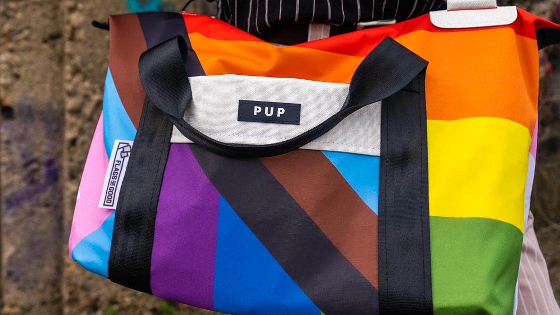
how far apart the woven brand tag at (115,174) and the rainbow striped bag at (321,169)
Report lengths in m. Leave out the unit. -> 0.223
I need to know if the woven brand tag at (115,174) is closer than 1.5 m to the camera. (yes/no) -> yes
What depth would a depth sensor at the camera report for the spot at pixel (348,275)? Report lengths in m. Leave out the unit. -> 0.833
what depth is the rainbow striped bag at (321,169) at
Report lengths in m. Leave out the unit. -> 0.864
How far into the scene is the black bag handle at (360,92), counting from the camera? Report lengths in m. Leave out the unit. -> 0.881
